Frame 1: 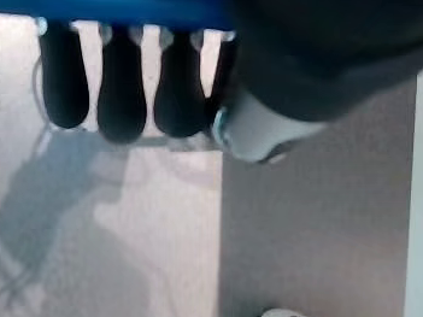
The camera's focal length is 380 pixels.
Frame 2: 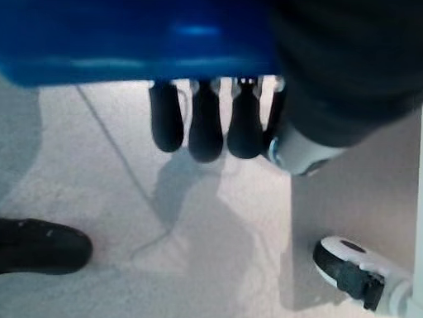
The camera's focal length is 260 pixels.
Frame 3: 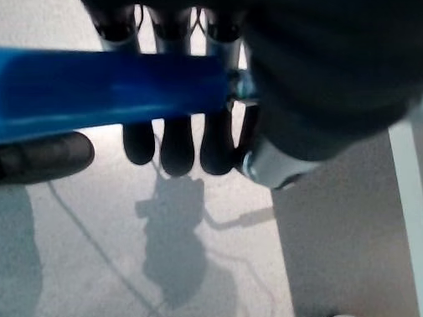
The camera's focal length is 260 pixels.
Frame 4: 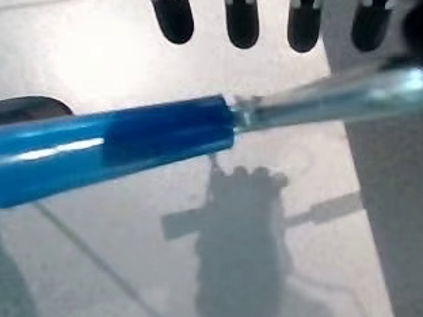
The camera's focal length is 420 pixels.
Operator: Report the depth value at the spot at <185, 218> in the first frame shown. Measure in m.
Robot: Approximately 0.452 meters.
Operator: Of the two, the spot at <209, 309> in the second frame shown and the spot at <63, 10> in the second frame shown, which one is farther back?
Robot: The spot at <209, 309> in the second frame shown.
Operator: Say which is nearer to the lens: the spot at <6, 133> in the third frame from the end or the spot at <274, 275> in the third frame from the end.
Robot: The spot at <6, 133> in the third frame from the end.
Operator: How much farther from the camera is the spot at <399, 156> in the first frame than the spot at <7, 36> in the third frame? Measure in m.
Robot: 0.208 meters.
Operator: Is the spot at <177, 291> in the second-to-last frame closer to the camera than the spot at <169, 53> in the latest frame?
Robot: Yes.
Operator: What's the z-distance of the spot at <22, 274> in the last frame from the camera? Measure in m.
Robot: Approximately 0.454 meters.
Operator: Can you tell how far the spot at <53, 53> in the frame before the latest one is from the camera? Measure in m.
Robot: Approximately 0.079 meters.
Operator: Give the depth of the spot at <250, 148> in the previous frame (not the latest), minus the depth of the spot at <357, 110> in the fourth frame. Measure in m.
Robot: -0.029 meters.
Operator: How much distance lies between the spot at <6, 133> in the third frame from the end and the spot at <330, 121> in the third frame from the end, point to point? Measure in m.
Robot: Approximately 0.438 meters.
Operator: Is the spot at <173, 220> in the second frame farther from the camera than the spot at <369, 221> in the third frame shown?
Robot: No.
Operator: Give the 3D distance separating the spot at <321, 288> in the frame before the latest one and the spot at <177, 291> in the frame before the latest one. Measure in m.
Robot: Approximately 0.284 meters.
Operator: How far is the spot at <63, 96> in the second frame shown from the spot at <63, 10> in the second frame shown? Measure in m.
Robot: Approximately 0.376 meters.
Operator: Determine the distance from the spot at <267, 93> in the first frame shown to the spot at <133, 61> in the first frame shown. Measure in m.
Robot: Approximately 0.061 meters.
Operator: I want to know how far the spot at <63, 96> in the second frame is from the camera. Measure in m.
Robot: Approximately 0.390 meters.
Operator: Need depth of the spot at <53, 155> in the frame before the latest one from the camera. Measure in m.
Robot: Approximately 0.371 meters.
